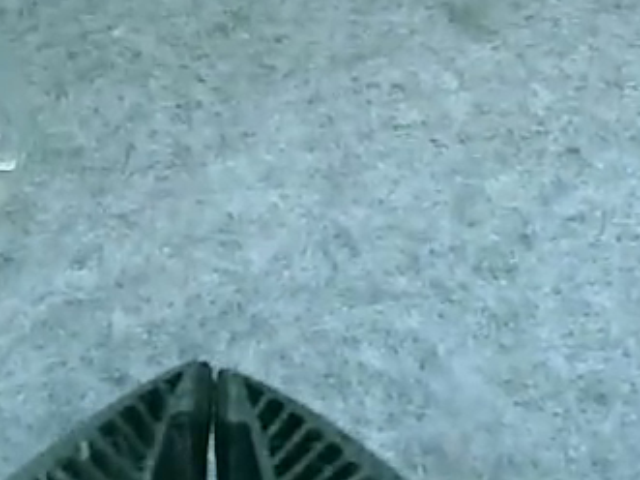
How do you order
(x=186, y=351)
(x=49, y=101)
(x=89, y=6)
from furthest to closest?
(x=89, y=6)
(x=49, y=101)
(x=186, y=351)

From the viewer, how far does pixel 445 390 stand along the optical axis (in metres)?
0.18

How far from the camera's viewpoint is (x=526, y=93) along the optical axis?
23.5 centimetres

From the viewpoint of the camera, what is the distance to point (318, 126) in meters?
0.23

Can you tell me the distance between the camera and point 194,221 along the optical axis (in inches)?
8.17

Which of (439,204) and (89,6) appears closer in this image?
(439,204)

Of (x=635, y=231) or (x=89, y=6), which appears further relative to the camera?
(x=89, y=6)

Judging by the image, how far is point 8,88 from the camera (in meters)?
0.23

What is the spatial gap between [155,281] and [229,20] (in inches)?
3.60

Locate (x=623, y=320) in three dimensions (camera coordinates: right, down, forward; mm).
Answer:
(66, 17, 194)

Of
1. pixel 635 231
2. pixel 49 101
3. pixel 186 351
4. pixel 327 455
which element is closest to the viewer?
pixel 327 455

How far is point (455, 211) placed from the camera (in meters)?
0.21

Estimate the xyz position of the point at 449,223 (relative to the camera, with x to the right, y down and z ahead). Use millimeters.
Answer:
(31, -4, 209)

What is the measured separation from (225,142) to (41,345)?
70mm

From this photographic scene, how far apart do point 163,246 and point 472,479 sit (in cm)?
8.6

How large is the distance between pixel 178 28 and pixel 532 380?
0.458 feet

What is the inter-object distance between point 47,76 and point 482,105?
0.12 meters

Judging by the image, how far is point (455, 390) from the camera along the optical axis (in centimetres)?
18.3

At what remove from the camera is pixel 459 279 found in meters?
0.20

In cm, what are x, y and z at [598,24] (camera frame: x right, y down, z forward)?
(7.9, -6.2, 25.2)

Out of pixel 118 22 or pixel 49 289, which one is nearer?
pixel 49 289

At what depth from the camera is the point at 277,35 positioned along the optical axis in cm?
24.8
